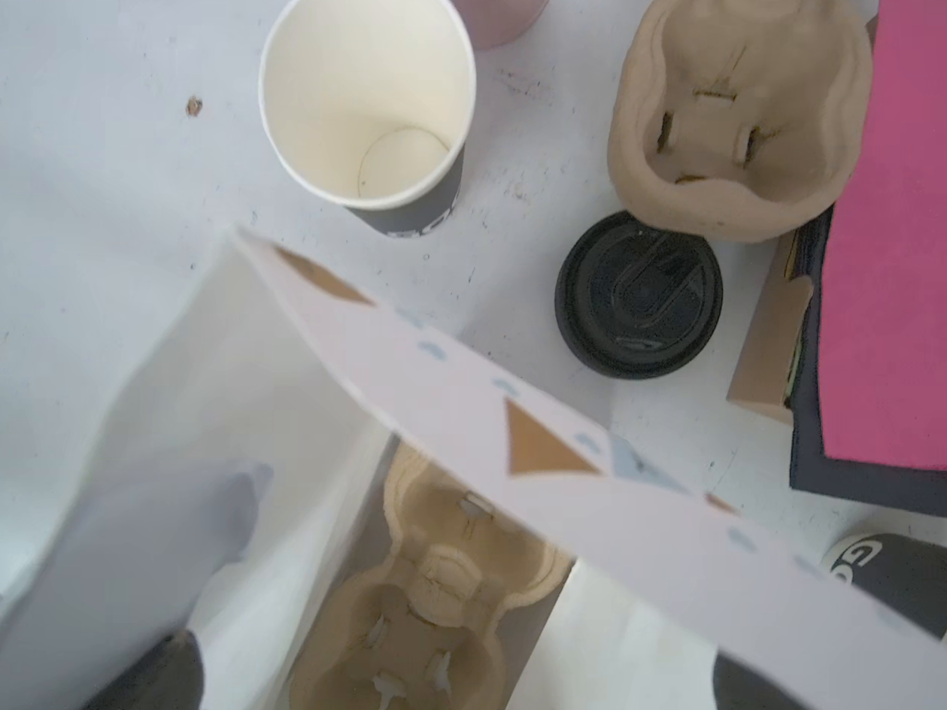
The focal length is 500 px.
To push the takeout coffee toward the loose black lid, which side of the takeout coffee does my hand go on, left or right, from the camera's view? right
In a mirror-image copy of this photo, is the takeout coffee to the right or left of the loose black lid? left
